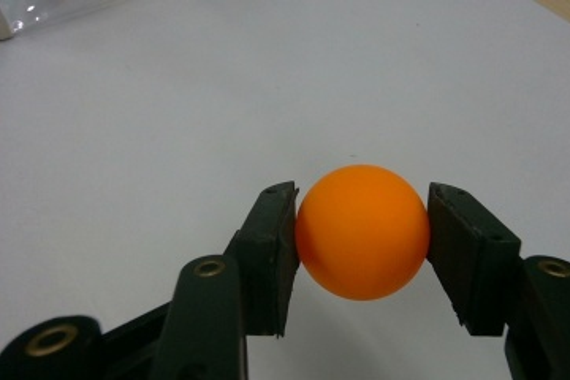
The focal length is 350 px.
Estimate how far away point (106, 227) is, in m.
0.16
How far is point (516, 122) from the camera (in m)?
0.23
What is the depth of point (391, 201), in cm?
8.1
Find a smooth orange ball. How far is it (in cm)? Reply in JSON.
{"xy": [363, 224], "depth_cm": 7.7}
